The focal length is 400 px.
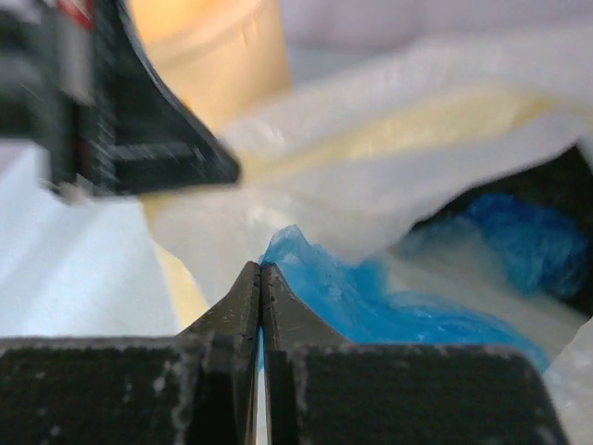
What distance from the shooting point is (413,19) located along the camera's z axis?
59.9 centimetres

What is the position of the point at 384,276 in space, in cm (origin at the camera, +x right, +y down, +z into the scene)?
(9.0, 5.6, 42.3)

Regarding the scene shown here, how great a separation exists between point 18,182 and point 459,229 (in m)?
0.677

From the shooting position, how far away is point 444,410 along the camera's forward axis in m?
0.032

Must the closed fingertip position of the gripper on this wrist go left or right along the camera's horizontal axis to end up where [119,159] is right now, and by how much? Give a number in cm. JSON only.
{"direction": "left", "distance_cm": 7.3}

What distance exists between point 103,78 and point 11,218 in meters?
0.557

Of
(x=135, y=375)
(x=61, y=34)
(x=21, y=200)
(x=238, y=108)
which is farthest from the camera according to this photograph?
(x=21, y=200)

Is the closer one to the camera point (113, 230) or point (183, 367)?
point (183, 367)

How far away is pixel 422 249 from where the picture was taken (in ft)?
1.422

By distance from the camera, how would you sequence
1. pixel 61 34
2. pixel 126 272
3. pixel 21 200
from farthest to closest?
pixel 21 200 > pixel 126 272 > pixel 61 34

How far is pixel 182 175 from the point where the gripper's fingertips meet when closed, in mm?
92

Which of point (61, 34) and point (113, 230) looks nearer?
point (61, 34)

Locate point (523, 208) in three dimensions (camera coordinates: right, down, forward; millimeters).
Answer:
(214, -14, 397)

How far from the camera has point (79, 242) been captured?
529 mm

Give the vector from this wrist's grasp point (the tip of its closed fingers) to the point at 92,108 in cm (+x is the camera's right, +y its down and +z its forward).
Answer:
(-7.4, -6.7, 1.8)

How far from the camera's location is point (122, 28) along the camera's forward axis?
6.47 inches

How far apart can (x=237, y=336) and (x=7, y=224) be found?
26.04 inches

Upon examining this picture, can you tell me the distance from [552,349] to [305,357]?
0.399m

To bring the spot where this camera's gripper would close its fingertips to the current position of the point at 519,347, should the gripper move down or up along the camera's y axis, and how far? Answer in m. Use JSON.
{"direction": "down", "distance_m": 0.092}

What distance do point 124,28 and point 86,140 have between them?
2.04 inches

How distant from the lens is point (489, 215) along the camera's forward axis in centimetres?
42.0

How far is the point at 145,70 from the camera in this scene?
7.07 inches

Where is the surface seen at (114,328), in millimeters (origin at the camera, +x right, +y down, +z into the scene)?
(-209, 122, 440)

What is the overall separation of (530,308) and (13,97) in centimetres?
41.9

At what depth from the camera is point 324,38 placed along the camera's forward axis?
68.1 cm

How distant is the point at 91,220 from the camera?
0.549 m

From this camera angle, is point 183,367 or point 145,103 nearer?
point 183,367
